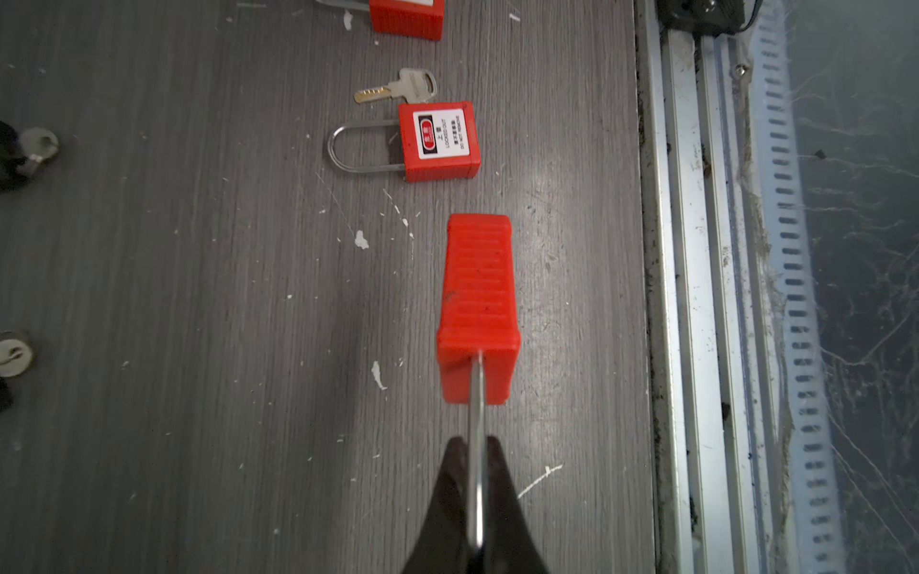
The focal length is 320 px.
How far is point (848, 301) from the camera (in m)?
0.25
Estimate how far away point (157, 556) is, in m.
0.16
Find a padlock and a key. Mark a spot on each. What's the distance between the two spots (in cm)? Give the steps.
Padlock: at (438, 134), depth ≈ 18.9 cm
Key: at (416, 86), depth ≈ 21.0 cm
Difference across the image ≈ 4.1 cm
Depth difference = 21.0 - 18.9 = 2.1 cm
Straight-line distance = √(difference across the image² + depth difference²) = √(4.1² + 2.1²) = 4.6 cm
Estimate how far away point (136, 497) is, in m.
0.16
